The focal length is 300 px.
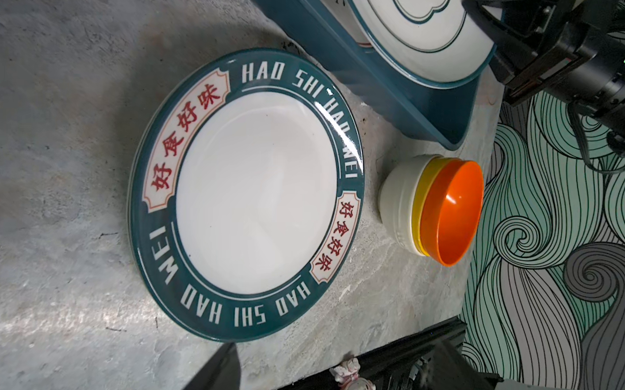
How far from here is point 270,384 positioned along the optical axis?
0.291m

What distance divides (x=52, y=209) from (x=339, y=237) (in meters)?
0.207

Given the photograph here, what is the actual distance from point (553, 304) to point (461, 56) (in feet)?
2.194

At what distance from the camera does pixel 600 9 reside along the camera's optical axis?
0.673ft

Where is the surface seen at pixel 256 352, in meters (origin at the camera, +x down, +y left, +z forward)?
(0.130, 0.048, 0.274)

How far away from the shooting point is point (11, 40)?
14.3 cm

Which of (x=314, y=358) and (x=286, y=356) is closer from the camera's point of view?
(x=286, y=356)

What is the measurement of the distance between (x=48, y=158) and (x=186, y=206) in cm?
6.8

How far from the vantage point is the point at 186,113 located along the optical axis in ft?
0.577

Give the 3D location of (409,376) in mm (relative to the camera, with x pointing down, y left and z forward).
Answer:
(280, -162, 490)

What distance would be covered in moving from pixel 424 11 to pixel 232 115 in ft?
0.580

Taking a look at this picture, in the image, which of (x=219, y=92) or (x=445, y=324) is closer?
(x=219, y=92)

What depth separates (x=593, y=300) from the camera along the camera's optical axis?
0.598 metres

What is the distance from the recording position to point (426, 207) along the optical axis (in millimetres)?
297

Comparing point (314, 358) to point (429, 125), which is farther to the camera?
point (314, 358)

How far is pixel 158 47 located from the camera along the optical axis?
183 mm

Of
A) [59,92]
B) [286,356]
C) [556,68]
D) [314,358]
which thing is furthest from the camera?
[314,358]

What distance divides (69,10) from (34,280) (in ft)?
0.418

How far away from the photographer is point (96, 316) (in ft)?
0.607

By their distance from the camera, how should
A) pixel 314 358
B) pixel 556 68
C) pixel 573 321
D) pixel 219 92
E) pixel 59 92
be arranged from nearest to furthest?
pixel 59 92, pixel 219 92, pixel 556 68, pixel 314 358, pixel 573 321

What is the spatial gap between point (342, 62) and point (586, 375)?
800 millimetres

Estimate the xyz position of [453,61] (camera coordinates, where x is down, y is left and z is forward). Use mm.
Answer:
(-110, -125, 249)

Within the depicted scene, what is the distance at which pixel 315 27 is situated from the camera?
0.192m
